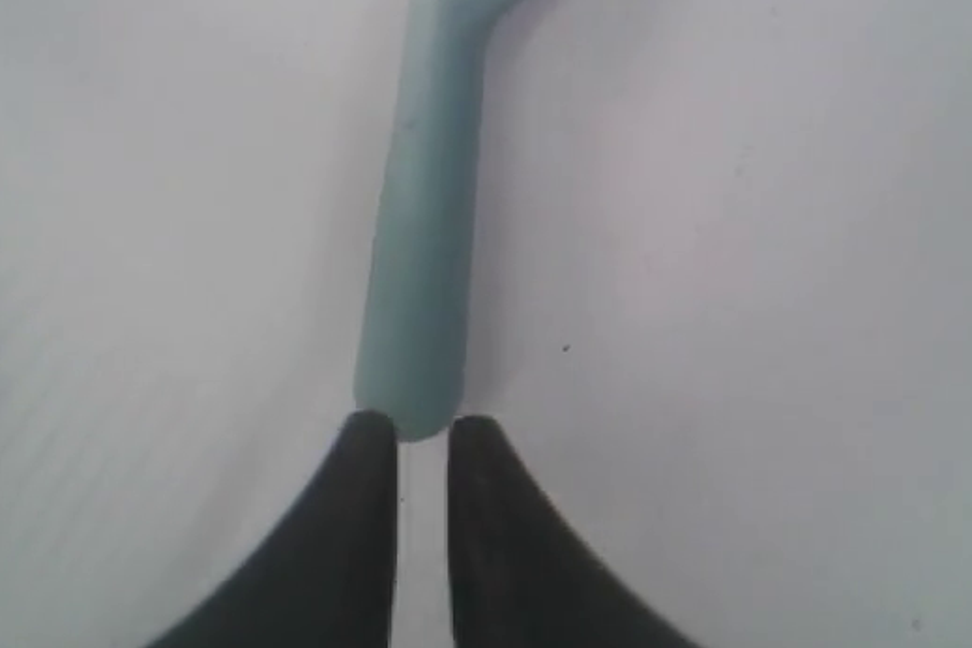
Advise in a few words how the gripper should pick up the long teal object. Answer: grasp across its narrow width
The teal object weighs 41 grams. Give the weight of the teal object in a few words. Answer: 41 grams
To get the tool pointing straight at the point near (426, 246), which way do I go and by how much (millimetres)? No need to be exact. Answer: 2 mm right and 3 mm up
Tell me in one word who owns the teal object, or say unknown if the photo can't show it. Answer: unknown
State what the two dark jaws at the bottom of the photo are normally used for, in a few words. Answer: gripping and holding objects
